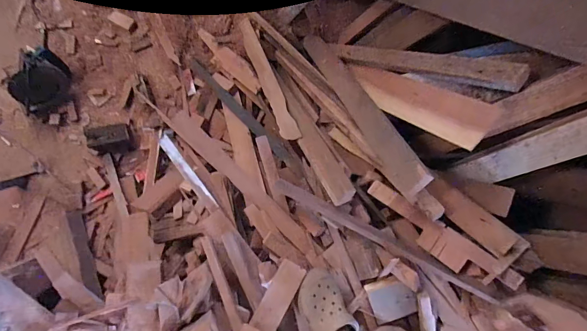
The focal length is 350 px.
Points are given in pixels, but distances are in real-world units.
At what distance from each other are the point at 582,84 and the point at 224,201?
3.261ft

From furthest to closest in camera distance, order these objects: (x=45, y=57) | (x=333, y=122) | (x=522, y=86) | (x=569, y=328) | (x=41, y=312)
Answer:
(x=45, y=57) → (x=333, y=122) → (x=41, y=312) → (x=522, y=86) → (x=569, y=328)

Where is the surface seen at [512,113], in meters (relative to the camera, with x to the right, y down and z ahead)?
(0.488, -0.116, 0.788)

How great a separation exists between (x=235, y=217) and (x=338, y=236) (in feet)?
1.30

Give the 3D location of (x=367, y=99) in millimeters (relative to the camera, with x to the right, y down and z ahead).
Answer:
(206, -183, 985)

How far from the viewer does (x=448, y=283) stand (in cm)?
87.9

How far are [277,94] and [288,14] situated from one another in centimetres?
33.9

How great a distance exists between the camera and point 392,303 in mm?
955

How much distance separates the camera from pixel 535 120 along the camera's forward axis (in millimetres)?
756

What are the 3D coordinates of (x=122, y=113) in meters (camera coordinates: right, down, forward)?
(-0.771, -0.237, 1.596)

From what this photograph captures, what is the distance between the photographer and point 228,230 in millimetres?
927

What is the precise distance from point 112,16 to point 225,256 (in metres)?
1.25

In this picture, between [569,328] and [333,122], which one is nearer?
[569,328]

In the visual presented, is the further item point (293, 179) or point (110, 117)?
point (110, 117)

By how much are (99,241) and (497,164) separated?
1.45 m

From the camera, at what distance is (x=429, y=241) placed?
0.86 m

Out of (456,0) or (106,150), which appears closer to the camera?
(456,0)

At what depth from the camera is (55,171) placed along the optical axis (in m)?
1.54

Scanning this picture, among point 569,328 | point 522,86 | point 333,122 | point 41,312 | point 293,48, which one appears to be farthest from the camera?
point 293,48

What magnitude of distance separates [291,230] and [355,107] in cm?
39.6

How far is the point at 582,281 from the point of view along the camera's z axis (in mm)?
784

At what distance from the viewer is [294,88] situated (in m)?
1.18

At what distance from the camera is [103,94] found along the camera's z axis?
60.51 inches
